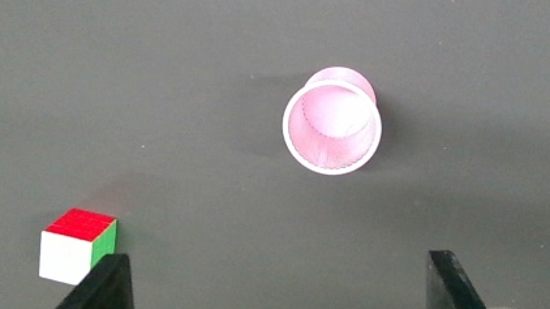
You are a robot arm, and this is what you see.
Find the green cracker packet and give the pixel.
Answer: not found
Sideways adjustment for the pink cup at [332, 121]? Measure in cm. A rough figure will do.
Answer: 3 to the right
